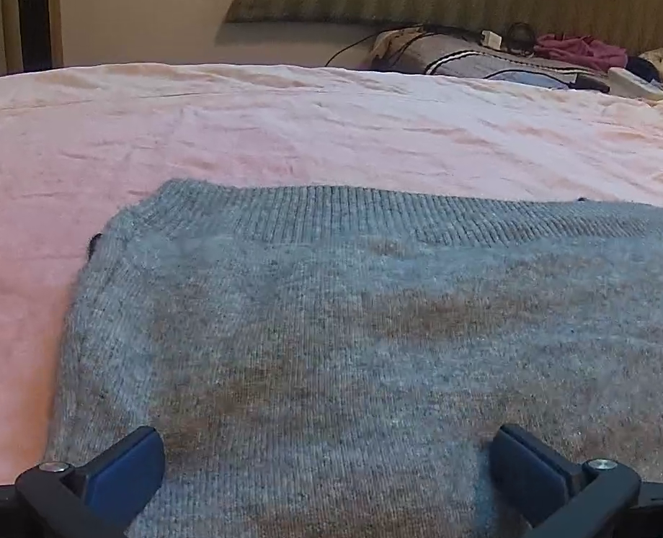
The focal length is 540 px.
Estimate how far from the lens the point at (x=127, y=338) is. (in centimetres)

Close to 16.5 cm.

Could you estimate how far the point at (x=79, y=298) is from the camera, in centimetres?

Its depth is about 17.3 cm.

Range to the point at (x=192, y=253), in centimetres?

Close to 21.3 cm.

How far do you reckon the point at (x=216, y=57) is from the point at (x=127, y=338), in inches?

It's about 48.3 in.

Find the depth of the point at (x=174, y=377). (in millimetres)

The camera is 156 mm from the point at (x=174, y=377).

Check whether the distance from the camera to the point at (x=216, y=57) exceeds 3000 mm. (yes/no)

no

